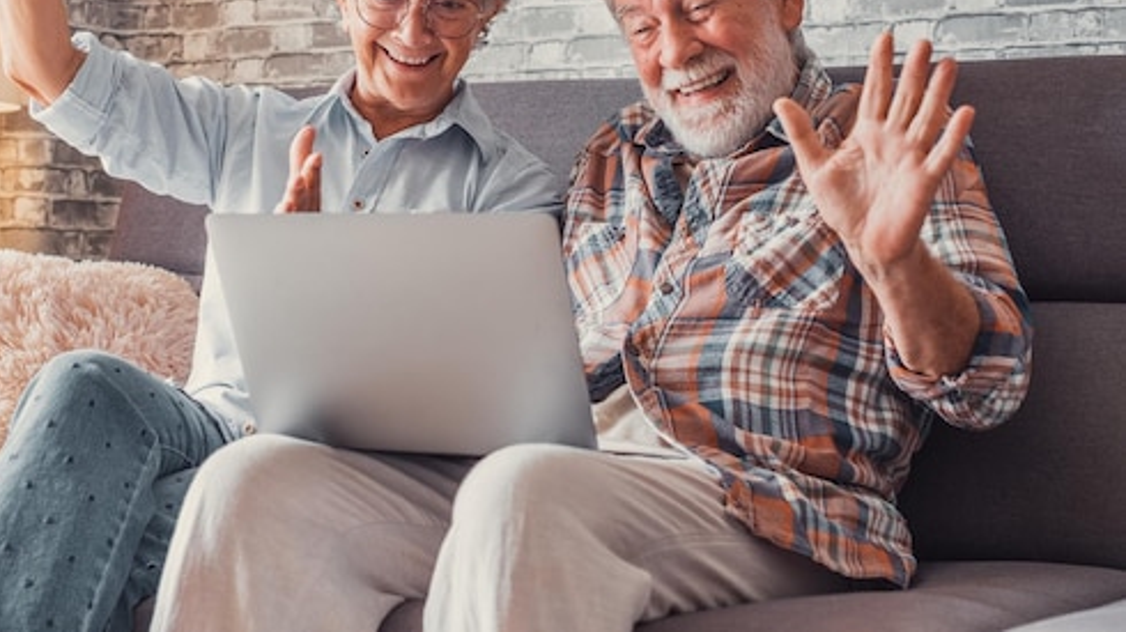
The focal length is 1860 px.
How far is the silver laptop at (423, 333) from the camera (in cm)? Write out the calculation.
Endpoints: (230, 333), (577, 330)
Actual size: about 30.5 cm
Size in the image = sqrt((577 - 230)^2 + (333 - 330)^2) = 347 px
Distance from the camera = focal length * actual size / size in the image = 1860 * 30.5 / 347 = 163.5 cm
